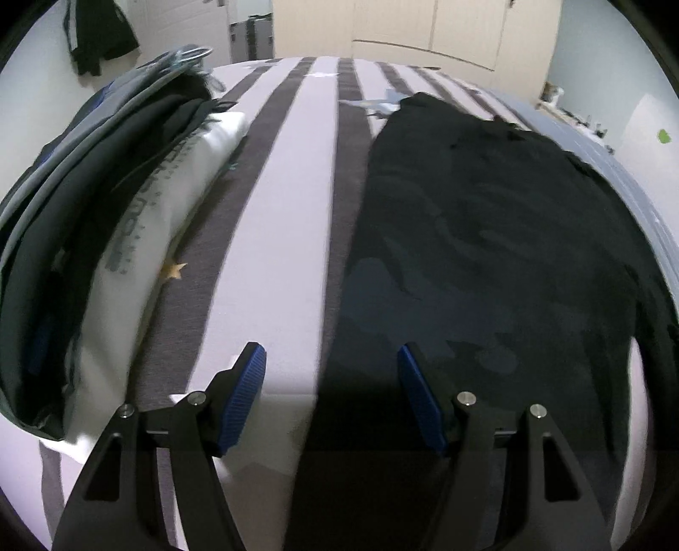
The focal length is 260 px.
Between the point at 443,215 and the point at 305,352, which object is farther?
the point at 443,215

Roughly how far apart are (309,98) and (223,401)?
0.36 meters

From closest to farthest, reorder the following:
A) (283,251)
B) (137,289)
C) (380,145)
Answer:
(137,289) < (283,251) < (380,145)

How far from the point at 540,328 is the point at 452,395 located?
0.10 m

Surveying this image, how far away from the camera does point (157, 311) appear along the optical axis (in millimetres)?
120

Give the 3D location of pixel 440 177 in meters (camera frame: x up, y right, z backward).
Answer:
(0.078, 0.085, -0.186)

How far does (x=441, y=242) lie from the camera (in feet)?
0.49

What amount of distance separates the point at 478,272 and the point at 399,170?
0.333ft

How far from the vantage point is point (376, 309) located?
0.13 m

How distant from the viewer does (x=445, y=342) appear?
0.385 ft

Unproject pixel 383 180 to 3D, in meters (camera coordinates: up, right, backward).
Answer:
(0.070, 0.036, -0.181)

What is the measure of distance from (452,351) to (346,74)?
0.51 meters

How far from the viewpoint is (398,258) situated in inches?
5.63

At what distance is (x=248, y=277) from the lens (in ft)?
0.45

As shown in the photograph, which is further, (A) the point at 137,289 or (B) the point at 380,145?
(B) the point at 380,145

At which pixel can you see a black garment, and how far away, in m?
[487,237], 0.154 m

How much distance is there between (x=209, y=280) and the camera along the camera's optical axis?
0.13 metres

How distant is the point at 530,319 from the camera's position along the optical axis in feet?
0.40
